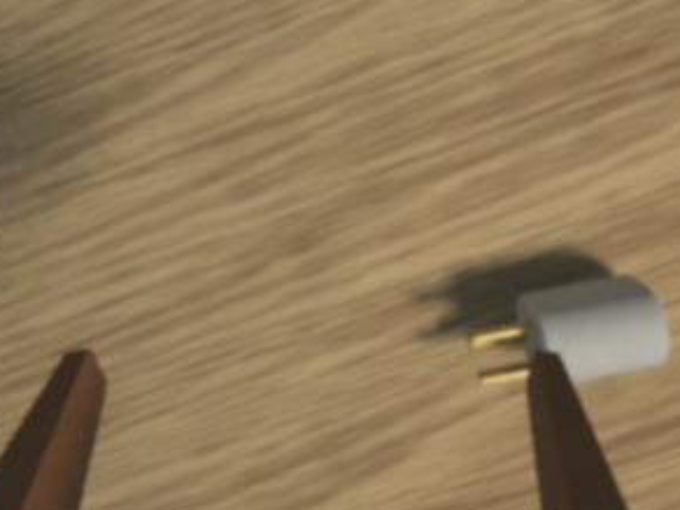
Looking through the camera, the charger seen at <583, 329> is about 20 cm away.
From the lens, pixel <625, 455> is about 24 cm away.
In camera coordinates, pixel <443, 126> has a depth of 22 cm.
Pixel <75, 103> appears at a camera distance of 22 cm.
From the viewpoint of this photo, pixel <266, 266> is 23 cm away.
